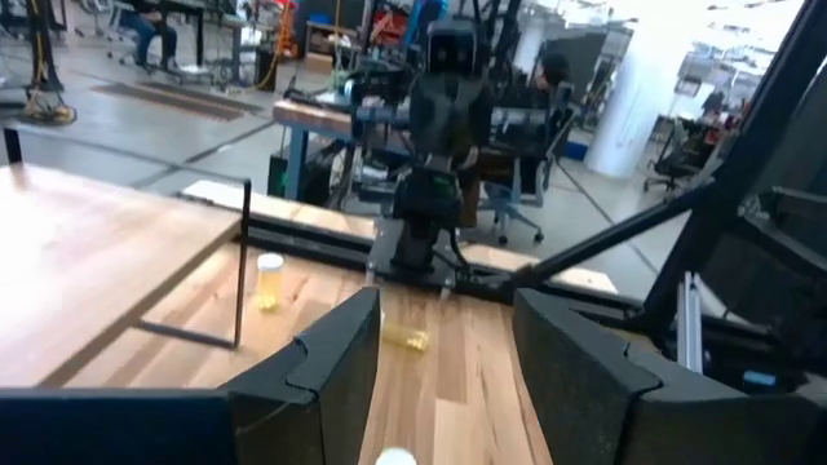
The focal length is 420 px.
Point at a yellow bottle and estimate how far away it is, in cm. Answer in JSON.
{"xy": [272, 260], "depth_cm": 46.4}
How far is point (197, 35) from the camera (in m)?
4.760
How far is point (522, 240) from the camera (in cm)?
275.5
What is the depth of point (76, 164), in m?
2.430
